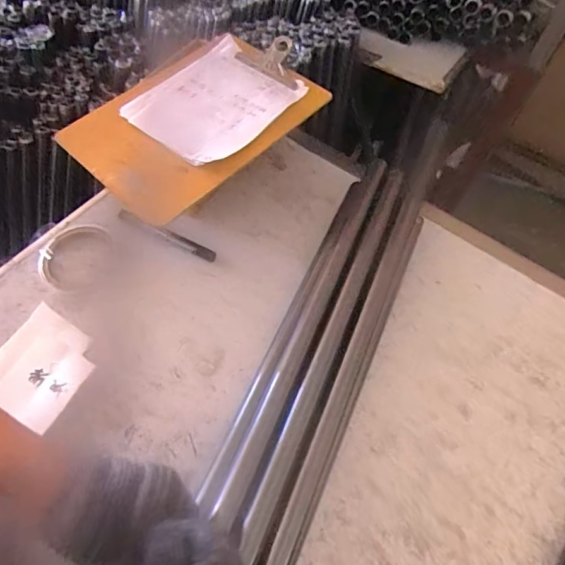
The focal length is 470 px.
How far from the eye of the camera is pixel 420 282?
1.924 ft

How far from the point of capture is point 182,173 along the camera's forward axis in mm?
487

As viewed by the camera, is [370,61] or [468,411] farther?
[370,61]

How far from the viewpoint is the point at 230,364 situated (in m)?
0.518

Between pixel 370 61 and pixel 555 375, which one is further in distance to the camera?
pixel 370 61

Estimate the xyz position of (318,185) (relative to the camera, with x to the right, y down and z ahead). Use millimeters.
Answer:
(48, -133, 638)

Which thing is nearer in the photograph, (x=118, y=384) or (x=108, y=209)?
(x=118, y=384)

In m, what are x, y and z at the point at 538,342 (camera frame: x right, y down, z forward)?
(0.281, 0.063, 0.563)

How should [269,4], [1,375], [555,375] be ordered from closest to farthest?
[1,375] < [555,375] < [269,4]

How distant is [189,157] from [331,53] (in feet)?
1.310

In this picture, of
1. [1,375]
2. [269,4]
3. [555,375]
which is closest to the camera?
[1,375]

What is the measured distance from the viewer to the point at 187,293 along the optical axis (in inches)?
22.09

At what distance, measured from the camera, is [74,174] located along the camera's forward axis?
0.757 meters

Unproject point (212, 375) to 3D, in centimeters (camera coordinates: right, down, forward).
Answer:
(-7.7, 9.8, 51.3)

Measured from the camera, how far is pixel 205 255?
58.3 cm

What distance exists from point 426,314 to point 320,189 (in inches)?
8.20

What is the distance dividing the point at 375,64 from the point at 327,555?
0.738m

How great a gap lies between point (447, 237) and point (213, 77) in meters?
0.363

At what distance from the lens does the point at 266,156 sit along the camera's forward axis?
2.140ft

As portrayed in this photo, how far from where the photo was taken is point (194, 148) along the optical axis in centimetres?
52.4

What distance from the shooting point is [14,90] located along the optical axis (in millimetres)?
764

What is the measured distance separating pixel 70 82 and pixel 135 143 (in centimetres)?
42.9

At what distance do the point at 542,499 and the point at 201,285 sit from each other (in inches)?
15.72
